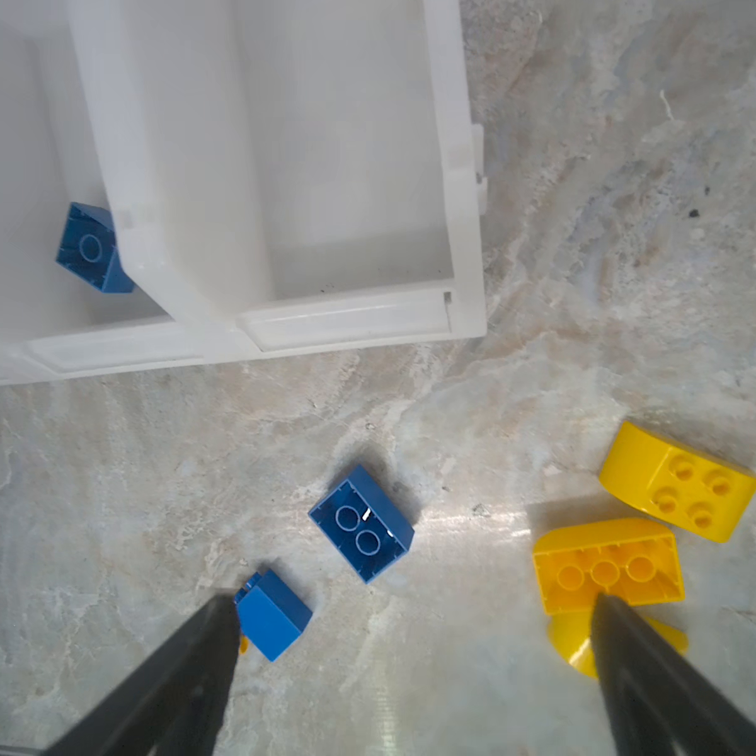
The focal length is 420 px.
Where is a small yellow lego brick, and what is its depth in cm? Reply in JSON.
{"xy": [658, 476], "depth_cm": 19.1}
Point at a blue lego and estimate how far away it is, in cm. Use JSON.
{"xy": [356, 515], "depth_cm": 22.7}
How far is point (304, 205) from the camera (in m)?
0.22
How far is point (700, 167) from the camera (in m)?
0.18
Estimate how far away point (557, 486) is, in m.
0.22
